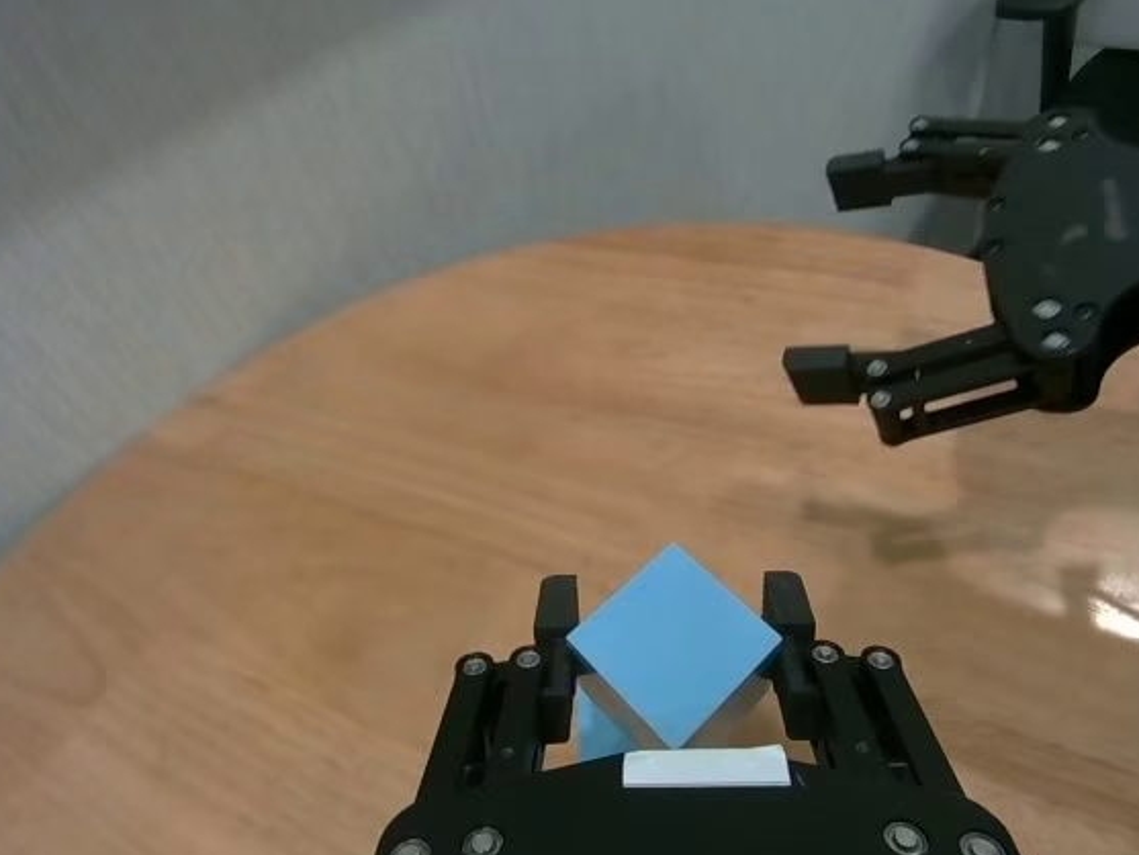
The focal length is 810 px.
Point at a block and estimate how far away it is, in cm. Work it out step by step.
Pixel: (673, 647)
Endpoints: (616, 591), (729, 717)
Size in the image = sqrt((729 - 616)^2 + (717 - 591)^2) = 169 px
Actual size ≈ 3.2 cm
Depth = focal length * actual size / size in the image = 810 * 3.2 / 169 = 15.3 cm
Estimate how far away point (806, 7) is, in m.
0.76
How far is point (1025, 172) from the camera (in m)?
0.22
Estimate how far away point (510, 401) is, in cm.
38.3
